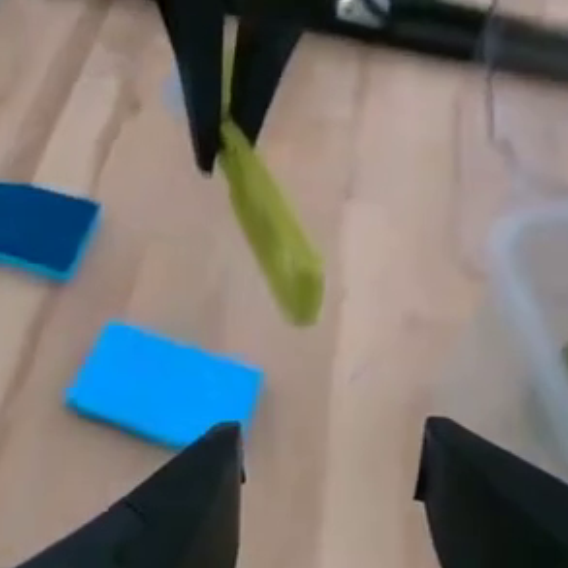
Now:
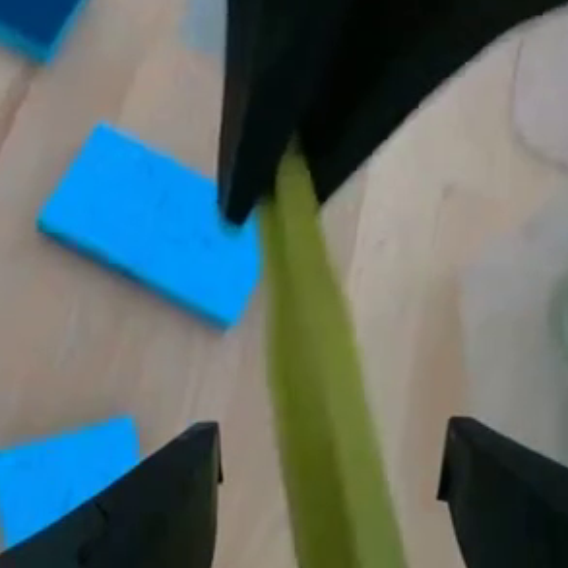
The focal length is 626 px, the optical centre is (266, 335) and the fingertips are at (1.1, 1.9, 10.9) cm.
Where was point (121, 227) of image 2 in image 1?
[133, 397]
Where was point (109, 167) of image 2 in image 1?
[120, 352]
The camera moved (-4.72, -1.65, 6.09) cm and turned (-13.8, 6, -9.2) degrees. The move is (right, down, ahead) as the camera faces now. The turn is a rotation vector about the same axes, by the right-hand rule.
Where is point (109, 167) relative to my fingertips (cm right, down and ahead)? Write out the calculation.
Match in image 1: (120, 352)
Lens distortion: small
Without the rotation = (120, 352) rotated by (13.8, -6, 9.2) degrees = (55, 167)
Disparity in x = 55 - 109 = -54 px
Pixels from centre = 55 - 266 = -211 px
Depth = (focal length * move right - pixels from centre * move ahead) / disparity = (626 * (-4.72) - (-211) * 6.09) / (-54) = (-2954.72 - (-1284.99)) / (-54) = -1669.73 / (-54) = 30.9 cm
Right of the camera = (x - centre x) * depth / focal length = (109 - 266) * 30.9 / 626 = -7.7 cm
Down from the camera = (y - centre y) * depth / focal length = (167 - 335) * 30.9 / 626 = -8.3 cm
From the fingertips = (right, down, depth) - fingertips = (-7.7, -8.3, 30.9) - (1.1, 1.9, 10.9) = (-8.8, -10.2, 20.0) cm
If I closed now, would that point be between the fingertips? no
